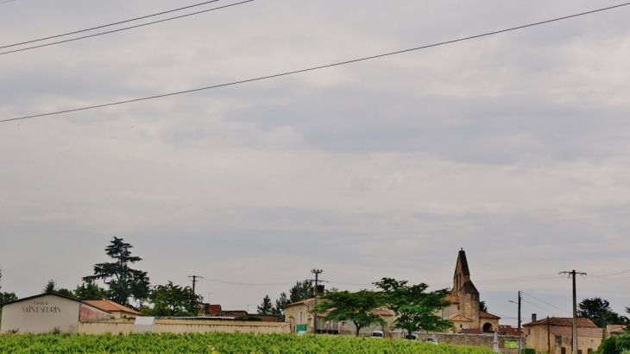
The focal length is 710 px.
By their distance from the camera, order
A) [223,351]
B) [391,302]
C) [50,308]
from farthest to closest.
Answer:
[391,302] → [50,308] → [223,351]

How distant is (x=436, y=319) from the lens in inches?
2461

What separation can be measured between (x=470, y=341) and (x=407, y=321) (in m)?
13.0

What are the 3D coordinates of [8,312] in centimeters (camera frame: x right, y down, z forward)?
(-2371, 1050, 5491)

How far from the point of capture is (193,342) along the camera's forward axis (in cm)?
3472

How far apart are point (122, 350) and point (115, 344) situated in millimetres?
3166

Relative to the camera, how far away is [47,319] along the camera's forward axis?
2128 inches

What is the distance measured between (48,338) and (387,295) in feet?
117

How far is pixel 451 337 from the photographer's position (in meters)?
72.1

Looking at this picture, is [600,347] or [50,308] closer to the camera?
[50,308]

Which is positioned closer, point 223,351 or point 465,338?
point 223,351

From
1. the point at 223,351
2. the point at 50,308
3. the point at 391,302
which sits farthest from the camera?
the point at 391,302

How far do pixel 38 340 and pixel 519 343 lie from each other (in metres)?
54.8

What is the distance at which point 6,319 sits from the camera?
54.6 meters

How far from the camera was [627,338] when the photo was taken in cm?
5519

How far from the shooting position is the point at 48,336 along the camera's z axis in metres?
35.1

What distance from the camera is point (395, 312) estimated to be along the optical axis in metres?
65.0

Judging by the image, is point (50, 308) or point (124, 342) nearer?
point (124, 342)

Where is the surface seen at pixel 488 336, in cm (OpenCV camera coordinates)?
(1836, 1681, 7500)

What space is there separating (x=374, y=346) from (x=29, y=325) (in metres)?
30.5

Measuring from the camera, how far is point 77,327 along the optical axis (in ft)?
175

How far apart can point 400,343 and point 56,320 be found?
94.6ft

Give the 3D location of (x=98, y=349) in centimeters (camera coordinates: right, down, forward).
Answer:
(-968, 771, 3181)
